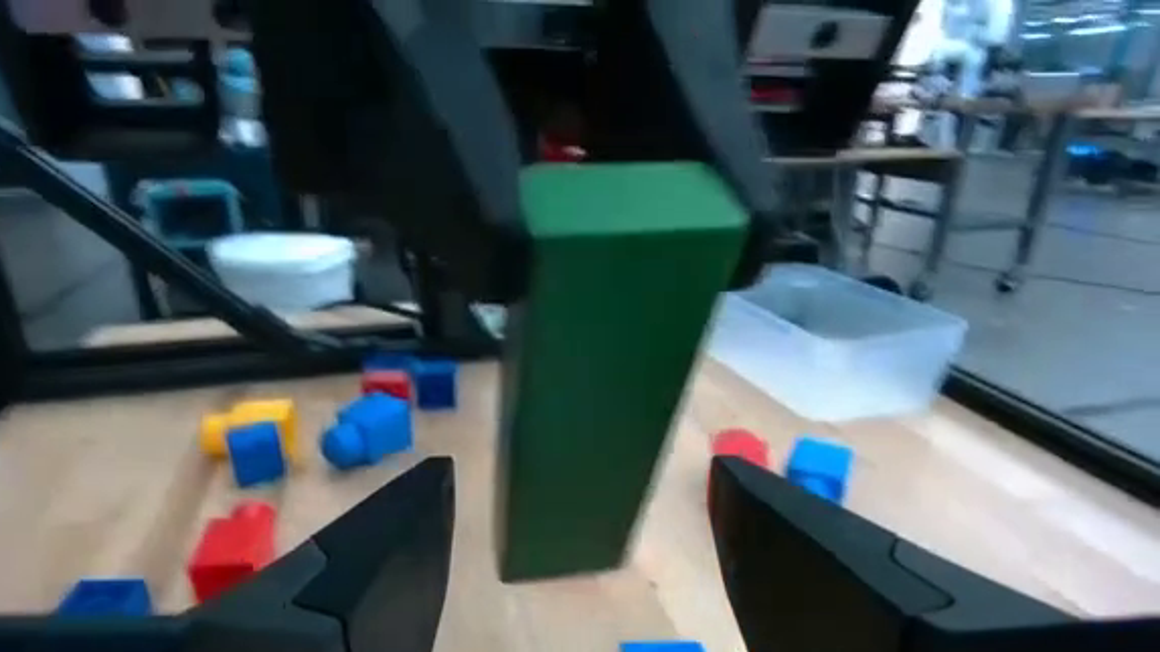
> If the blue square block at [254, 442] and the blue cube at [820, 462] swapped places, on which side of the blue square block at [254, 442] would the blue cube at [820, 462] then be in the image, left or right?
left
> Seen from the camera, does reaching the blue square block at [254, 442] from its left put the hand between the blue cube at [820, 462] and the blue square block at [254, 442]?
no
